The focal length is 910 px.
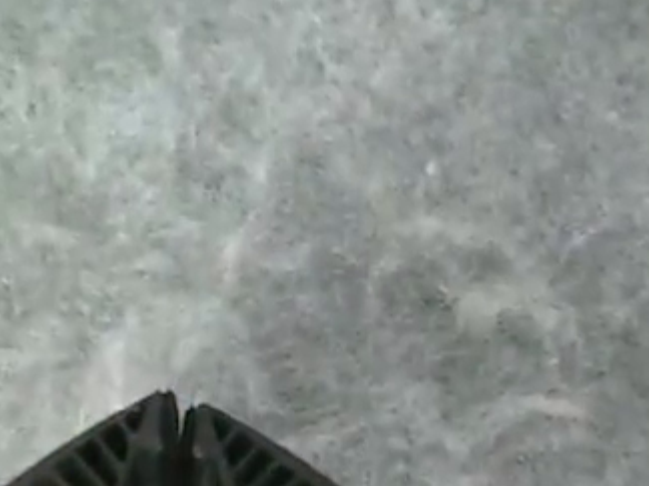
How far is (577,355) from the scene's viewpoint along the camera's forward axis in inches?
6.13

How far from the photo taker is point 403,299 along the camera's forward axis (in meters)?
0.156

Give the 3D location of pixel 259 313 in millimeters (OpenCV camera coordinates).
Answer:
(-11, 12, 155)

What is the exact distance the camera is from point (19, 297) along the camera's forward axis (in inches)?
6.08

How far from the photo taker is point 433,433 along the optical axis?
15.4 cm

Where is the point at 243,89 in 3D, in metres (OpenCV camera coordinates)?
(-0.014, -0.027, 0.158)

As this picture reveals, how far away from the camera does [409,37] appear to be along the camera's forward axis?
159mm

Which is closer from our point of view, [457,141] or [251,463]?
[251,463]

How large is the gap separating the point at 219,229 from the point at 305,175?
1.7 cm

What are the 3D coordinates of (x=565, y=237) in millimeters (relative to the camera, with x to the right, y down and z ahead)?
(40, -1, 157)

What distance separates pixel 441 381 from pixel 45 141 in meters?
0.080

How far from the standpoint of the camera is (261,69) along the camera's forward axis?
15.8 centimetres

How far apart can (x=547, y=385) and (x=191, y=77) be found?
0.080 metres

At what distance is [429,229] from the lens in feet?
0.514

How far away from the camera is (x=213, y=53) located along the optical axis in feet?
0.518

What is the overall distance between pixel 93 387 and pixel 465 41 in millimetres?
87

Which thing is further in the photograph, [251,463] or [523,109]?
[523,109]

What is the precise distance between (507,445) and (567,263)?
32 mm

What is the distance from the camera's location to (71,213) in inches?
6.13

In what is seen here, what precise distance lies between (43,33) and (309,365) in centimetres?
7.5
